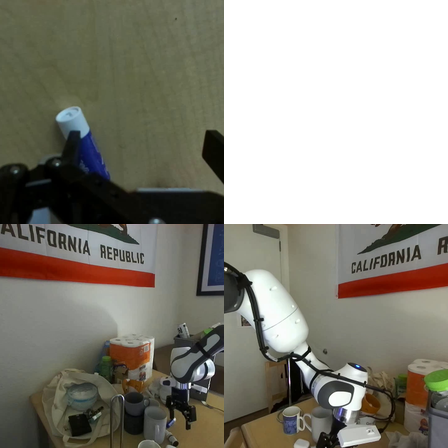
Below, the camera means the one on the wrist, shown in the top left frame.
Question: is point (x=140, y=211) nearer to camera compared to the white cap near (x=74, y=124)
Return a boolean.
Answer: True

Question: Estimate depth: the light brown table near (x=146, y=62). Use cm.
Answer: 16.7 cm

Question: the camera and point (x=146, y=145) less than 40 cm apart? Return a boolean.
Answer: True

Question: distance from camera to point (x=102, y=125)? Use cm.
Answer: 18.1 cm

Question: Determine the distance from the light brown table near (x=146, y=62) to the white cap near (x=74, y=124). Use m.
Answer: 0.068 m

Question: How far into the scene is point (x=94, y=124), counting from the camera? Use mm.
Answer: 179 mm

